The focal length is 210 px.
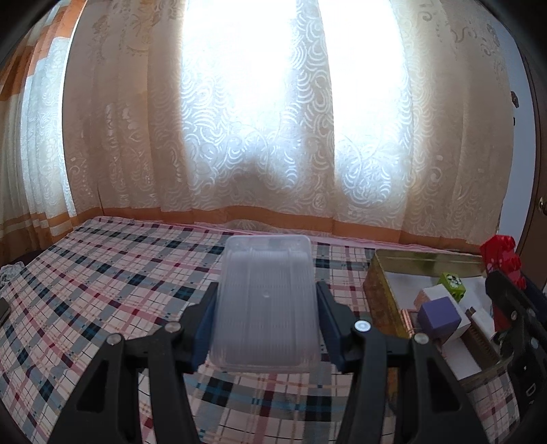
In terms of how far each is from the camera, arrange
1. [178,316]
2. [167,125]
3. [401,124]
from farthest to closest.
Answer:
[167,125], [401,124], [178,316]

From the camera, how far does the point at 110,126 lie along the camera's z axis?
1.087 ft

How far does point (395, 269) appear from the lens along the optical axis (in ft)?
0.833

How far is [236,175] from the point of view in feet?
1.266

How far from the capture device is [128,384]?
0.047 meters

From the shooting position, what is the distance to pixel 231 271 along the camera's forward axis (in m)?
0.111

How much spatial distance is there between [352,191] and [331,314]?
297 millimetres

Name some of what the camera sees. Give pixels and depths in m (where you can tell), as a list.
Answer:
- purple cube (439, 316)
- plaid cloth (119, 273): 0.257 m
- gold tin tray (376, 290): 0.208 m
- clear plastic box (266, 300)

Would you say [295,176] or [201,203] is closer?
[295,176]

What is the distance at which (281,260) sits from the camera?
116mm

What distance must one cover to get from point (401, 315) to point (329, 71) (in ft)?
1.094

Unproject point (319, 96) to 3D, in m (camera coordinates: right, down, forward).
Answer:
(0.078, -0.206, 0.257)

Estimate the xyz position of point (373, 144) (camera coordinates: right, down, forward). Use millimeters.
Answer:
(170, -143, 281)

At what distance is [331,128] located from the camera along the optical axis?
285 millimetres

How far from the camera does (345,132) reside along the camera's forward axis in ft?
0.959

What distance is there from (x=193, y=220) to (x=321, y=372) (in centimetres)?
36.0

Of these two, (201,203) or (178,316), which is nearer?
(178,316)
